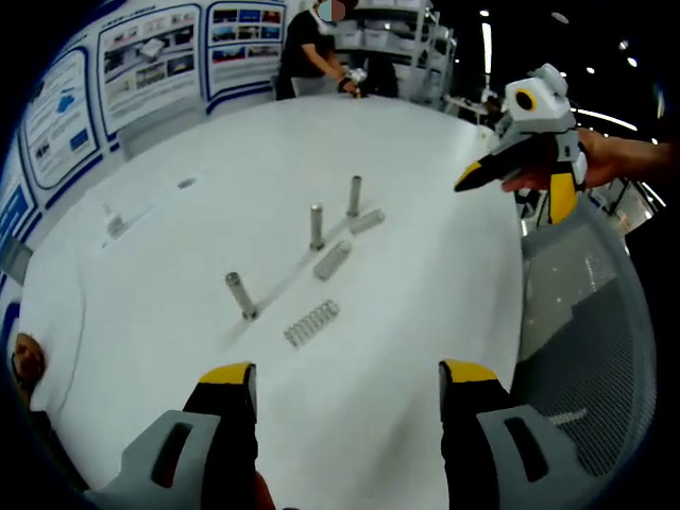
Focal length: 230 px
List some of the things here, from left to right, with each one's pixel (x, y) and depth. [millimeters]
metal rod: [233, 279], 153 mm
metal spring: [305, 328], 189 mm
metal rod: [317, 242], 249 mm
metal rod: [353, 210], 295 mm

